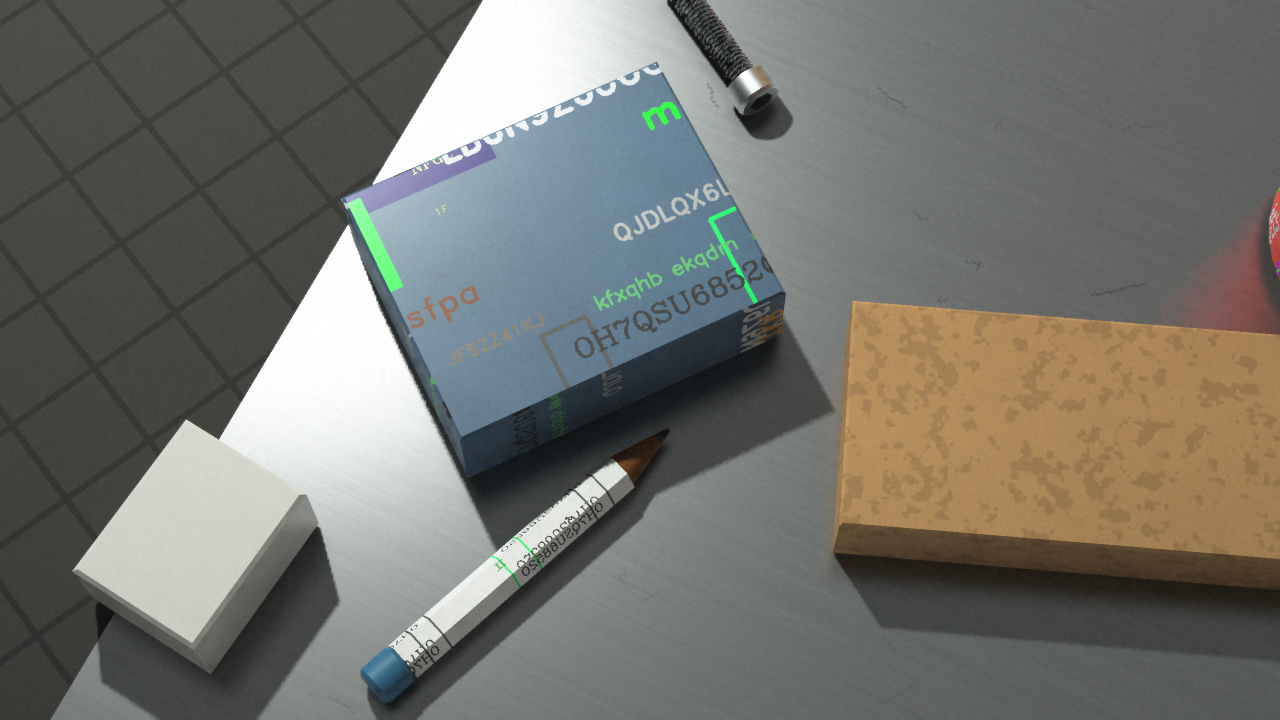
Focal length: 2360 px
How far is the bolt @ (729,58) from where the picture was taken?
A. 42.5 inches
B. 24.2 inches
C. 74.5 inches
B. 24.2 inches
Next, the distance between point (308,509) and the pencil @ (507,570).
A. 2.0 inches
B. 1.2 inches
A. 2.0 inches
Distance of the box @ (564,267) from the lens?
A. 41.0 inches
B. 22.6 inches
B. 22.6 inches
